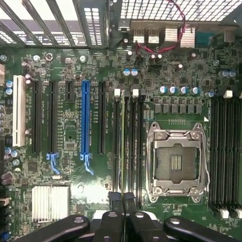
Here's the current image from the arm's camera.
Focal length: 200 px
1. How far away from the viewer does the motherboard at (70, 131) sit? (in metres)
Close to 0.255 m.
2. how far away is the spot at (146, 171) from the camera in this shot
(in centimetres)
Depth: 26.0 cm.
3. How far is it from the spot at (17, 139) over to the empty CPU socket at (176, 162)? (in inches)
Straight line: 7.9 in.
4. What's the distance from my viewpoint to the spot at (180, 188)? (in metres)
0.259 m, roughly.
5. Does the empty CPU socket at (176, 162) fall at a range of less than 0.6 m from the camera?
yep
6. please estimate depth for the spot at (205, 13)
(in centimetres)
It's 21.2 cm away.
